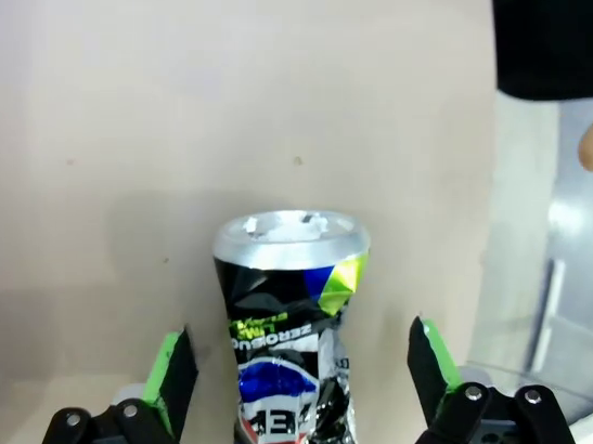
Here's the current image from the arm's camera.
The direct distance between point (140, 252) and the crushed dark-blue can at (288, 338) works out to 6.7 cm.
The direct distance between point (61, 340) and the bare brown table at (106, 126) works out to 8.8 cm.
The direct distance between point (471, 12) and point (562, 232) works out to 154.3 cm.
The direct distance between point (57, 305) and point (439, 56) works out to 19.3 cm.
